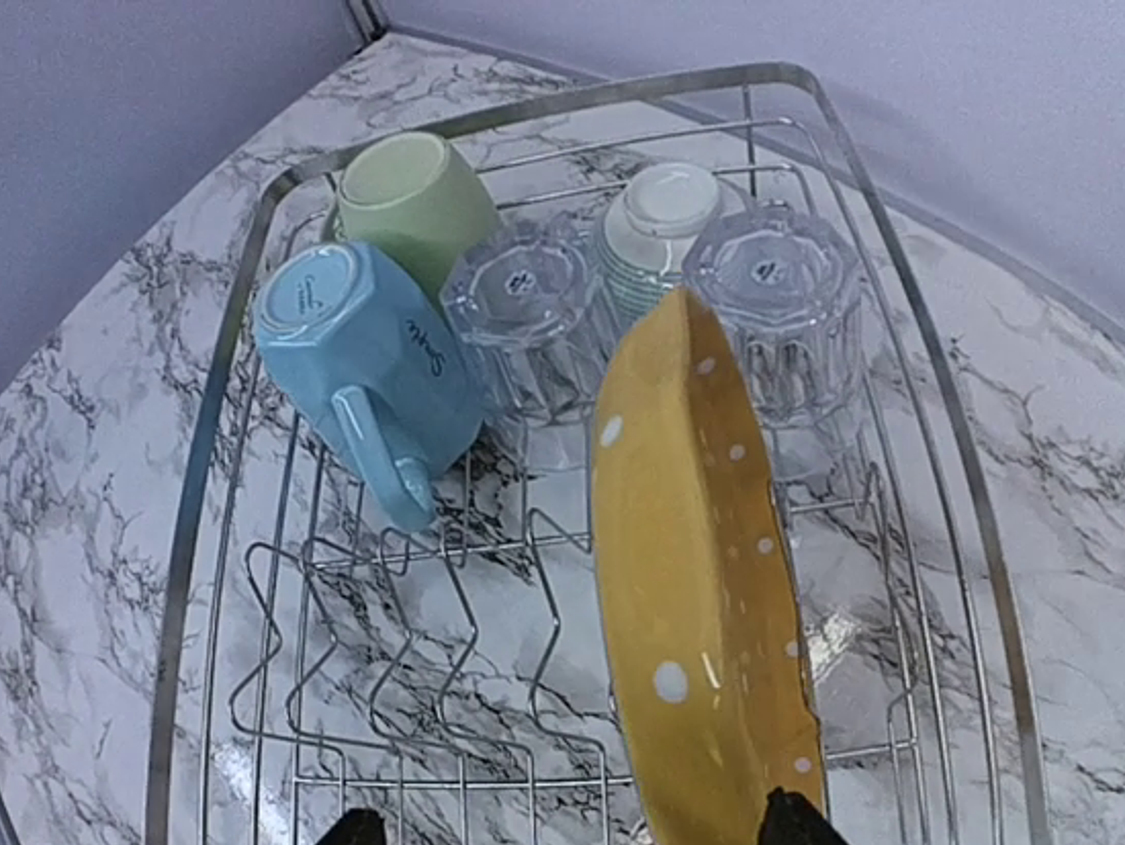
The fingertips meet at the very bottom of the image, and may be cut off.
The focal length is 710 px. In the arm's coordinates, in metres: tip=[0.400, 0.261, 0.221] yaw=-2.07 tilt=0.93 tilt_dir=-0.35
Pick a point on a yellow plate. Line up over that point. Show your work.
Yellow plate: at (694, 577)
Spot straight below the gripper: (661, 820)
Error right in the picture ≈ 0.022 m
Error up in the picture ≈ 0.041 m
Picture right, in the arm's axes = (cos(yaw), sin(yaw)) = (cos(-2.07), sin(-2.07)) = (-0.479, -0.878)
Picture up, in the arm's axes = (-sin(yaw), cos(yaw)) = (0.878, -0.479)
Move = error right · picture right + error up · picture up = 0.022 · (-0.479, -0.878) + 0.041 · (0.878, -0.479) = (0.025, -0.039) m
Goal = tip + move = (0.400, 0.261) + (0.025, -0.039) = (0.425, 0.222) m
Length of the move = √(0.025² + (-0.039)²) = 0.046 m
Lined up before moving (within 0.02 m)? 0.046 ≥ 0.02, so no
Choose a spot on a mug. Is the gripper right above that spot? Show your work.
Mug: at (354, 342)
Spot straight below the gripper: (661, 820)
Error right in the picture ≈ -0.097 m
Error up in the picture ≈ 0.174 m
Picture right, in the arm's axes = (cos(yaw), sin(yaw)) = (cos(-2.07), sin(-2.07)) = (-0.479, -0.878)
Picture up, in the arm's axes = (-sin(yaw), cos(yaw)) = (0.878, -0.479)
Move = error right · picture right + error up · picture up = -0.097 · (-0.479, -0.878) + 0.174 · (0.878, -0.479) = (0.199, 0.002) m
Goal = tip + move = (0.400, 0.261) + (0.199, 0.002) = (0.599, 0.263) m
Length of the move = √(0.199² + 0.002²) = 0.199 m
Lined up (within 0.02 m)? 0.199 ≥ 0.02, so no
